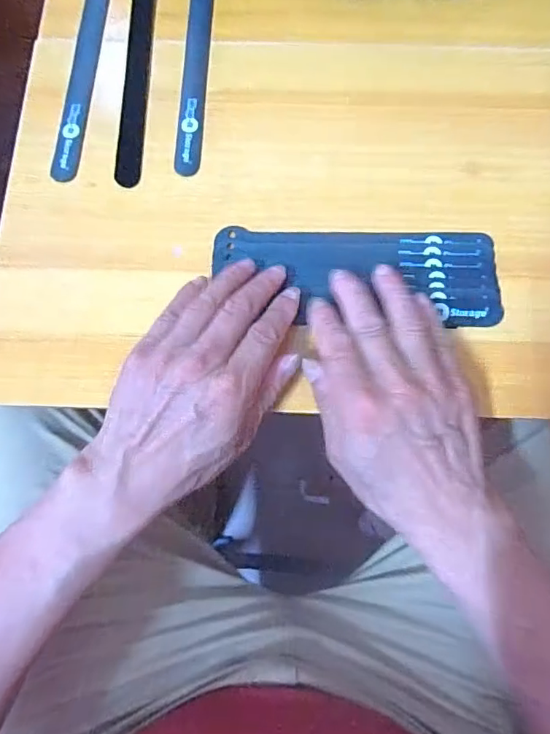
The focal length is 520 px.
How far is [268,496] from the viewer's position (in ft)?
2.78

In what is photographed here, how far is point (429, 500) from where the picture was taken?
289 millimetres

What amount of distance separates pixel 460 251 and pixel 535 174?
3.40 inches

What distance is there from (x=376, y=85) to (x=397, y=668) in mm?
440

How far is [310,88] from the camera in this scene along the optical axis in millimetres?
391

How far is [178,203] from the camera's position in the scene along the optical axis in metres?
0.39

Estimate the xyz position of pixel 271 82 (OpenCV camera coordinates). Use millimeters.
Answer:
(-3, -229, 393)

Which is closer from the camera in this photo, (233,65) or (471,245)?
(471,245)

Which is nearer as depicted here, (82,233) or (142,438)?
(142,438)

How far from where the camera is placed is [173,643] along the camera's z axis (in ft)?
1.36

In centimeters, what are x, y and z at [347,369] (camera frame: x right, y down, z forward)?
(4.2, 0.0, 29.6)

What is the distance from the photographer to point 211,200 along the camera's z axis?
1.265 feet

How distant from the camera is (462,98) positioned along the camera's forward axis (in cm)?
37.9

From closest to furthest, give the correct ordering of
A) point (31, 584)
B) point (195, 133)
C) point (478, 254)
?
1. point (31, 584)
2. point (478, 254)
3. point (195, 133)

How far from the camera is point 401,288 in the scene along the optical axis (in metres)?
0.33

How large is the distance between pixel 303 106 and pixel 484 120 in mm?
142

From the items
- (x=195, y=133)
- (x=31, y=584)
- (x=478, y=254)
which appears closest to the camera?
(x=31, y=584)

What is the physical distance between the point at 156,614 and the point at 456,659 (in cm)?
22.7

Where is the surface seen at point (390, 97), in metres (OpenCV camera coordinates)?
(0.093, -0.216, 0.387)

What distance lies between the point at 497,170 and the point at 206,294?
238 millimetres

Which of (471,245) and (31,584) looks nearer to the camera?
(31,584)

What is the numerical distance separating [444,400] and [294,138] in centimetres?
23.6

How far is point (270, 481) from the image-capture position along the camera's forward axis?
85.3cm
